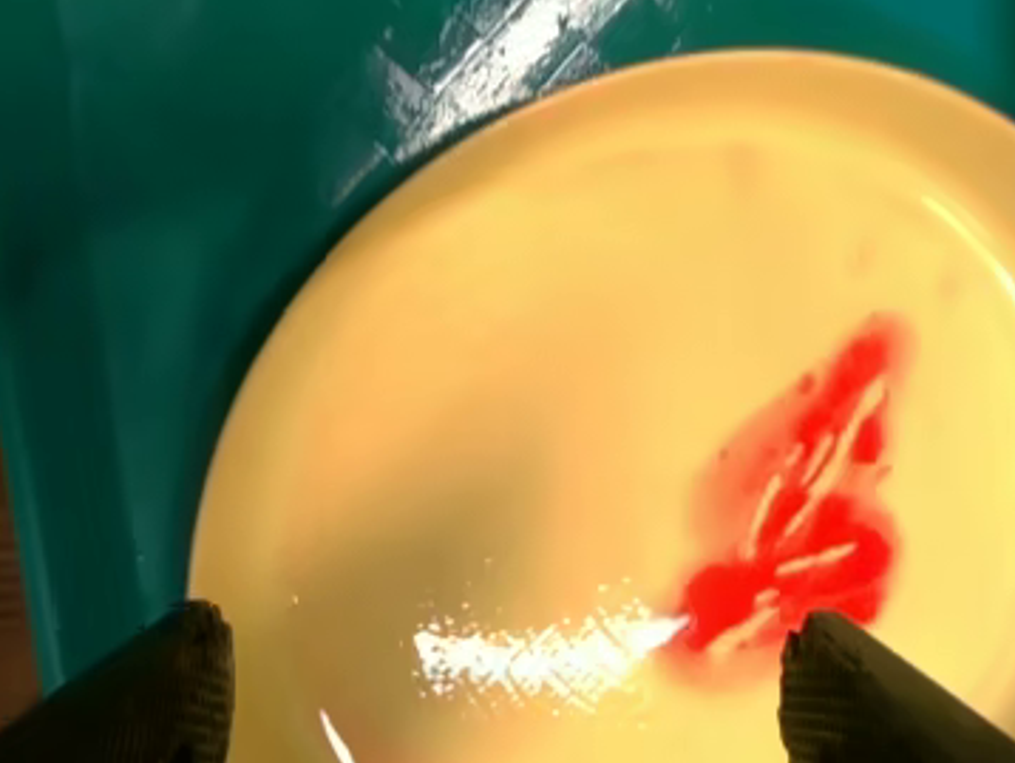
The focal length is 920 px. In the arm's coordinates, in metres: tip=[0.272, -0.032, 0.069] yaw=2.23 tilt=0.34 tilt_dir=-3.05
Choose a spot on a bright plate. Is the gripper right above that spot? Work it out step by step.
Bright plate: at (718, 370)
Going straight down, the gripper lands at: (431, 446)
Gap right in the image ≈ 0.053 m
Gap up in the image ≈ 0.012 m
Image right, in the arm's axes = (cos(yaw), sin(yaw)) = (cos(2.23), sin(2.23)) = (-0.612, 0.790)
Image up, in the arm's axes = (-sin(yaw), cos(yaw)) = (-0.790, -0.612)
Move = gap right × image right + gap up × image up = 0.053 × (-0.612, 0.790) + 0.012 × (-0.790, -0.612) = (-0.042, 0.035) m
Goal = tip + move = (0.272, -0.032) + (-0.042, 0.035) = (0.230, 0.003) m
Distance to move = √((-0.042)² + 0.035²) = 0.055 m
Lined up (within 0.02 m)? 0.055 ≥ 0.02, so no
